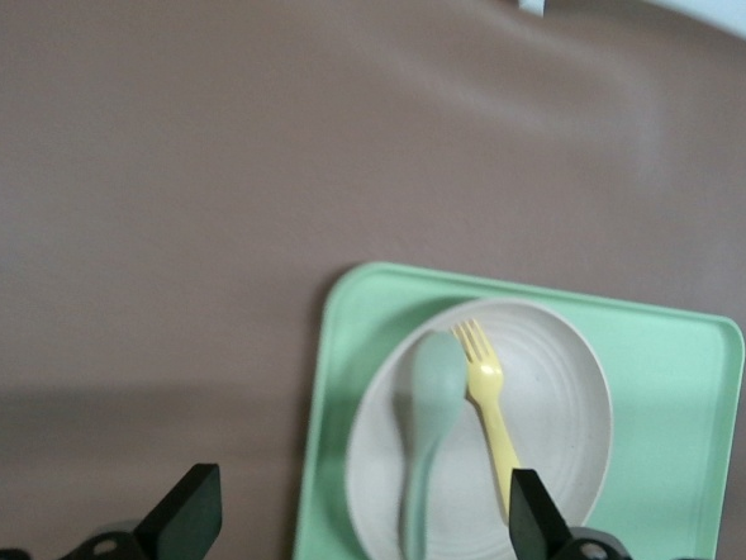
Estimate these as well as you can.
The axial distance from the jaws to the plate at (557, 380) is 167 mm.
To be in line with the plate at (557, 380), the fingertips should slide 119 mm to the right.
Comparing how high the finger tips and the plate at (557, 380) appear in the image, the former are lower.
